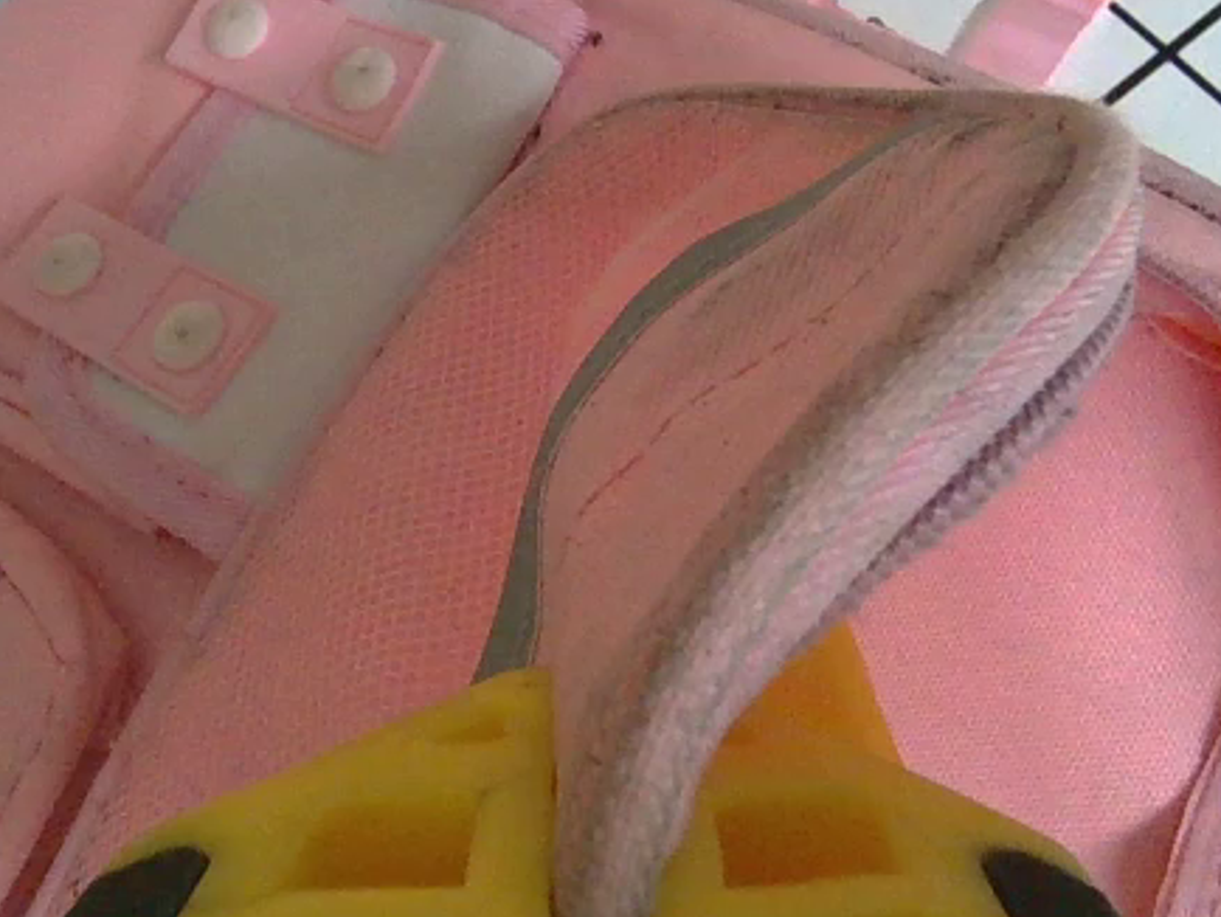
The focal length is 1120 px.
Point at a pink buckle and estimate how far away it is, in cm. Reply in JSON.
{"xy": [88, 279], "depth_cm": 24.5}
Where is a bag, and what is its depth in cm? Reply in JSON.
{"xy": [330, 254], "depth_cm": 24.1}
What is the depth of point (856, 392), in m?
0.069
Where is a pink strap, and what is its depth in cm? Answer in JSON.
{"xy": [1025, 29], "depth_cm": 34.1}
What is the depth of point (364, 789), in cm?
7.2
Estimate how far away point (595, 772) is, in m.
0.063
